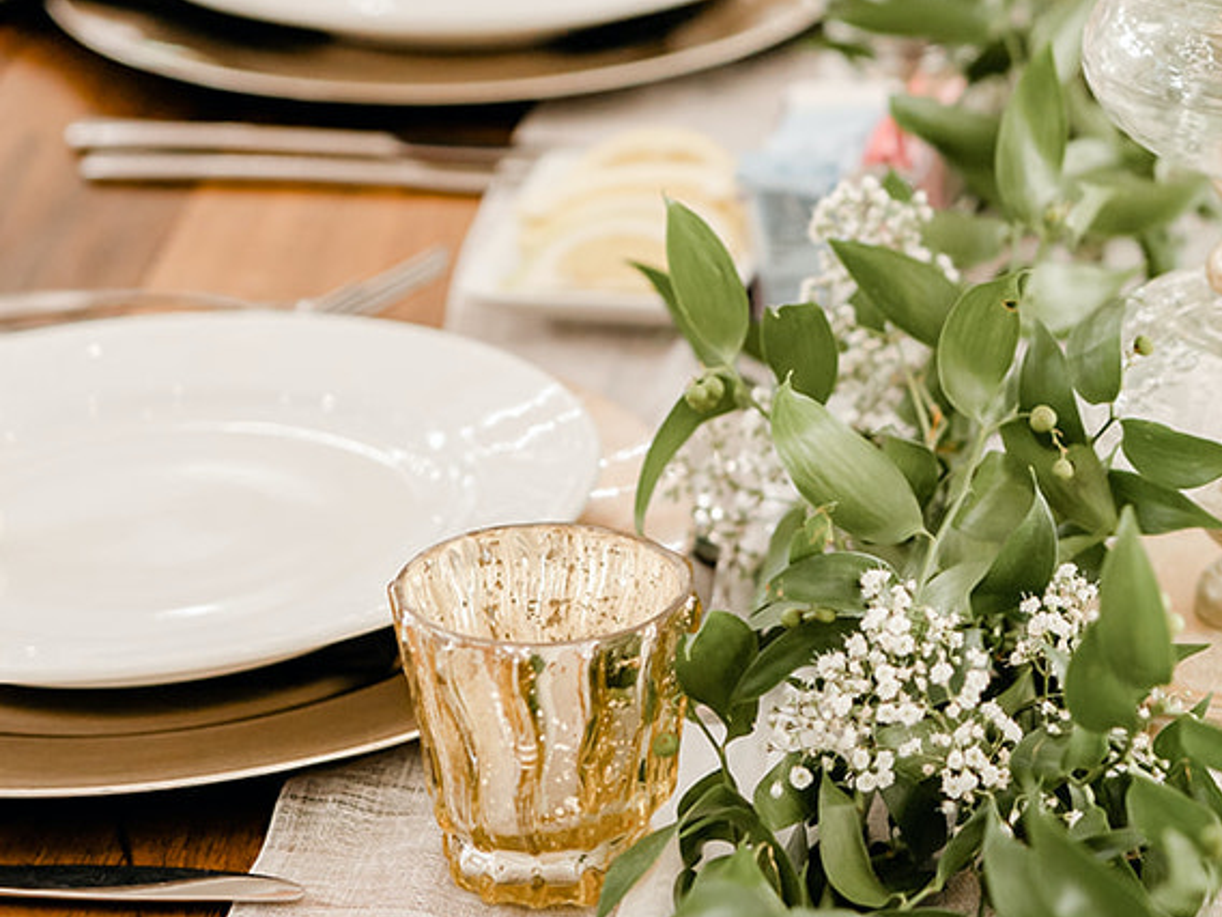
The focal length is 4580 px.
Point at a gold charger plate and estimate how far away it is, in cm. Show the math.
Position in the image: (439, 72)
Edges: (76, 41), (818, 13)
Size in the image = sqrt((818 - 76)^2 + (41 - 13)^2) = 743 px
True size: about 30.6 cm
Depth = focal length * true size / size in the image = 4580 * 30.6 / 743 = 188.6 cm
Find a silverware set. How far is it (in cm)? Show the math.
Position in the image: (280, 158)
Edges: (72, 149), (523, 158)
Size in the image = sqrt((523 - 72)^2 + (158 - 149)^2) = 451 px
True size: about 18.0 cm
Depth = focal length * true size / size in the image = 4580 * 18.0 / 451 = 182.8 cm
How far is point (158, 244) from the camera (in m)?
1.763
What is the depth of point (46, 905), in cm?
138.2
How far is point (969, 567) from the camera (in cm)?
132.1
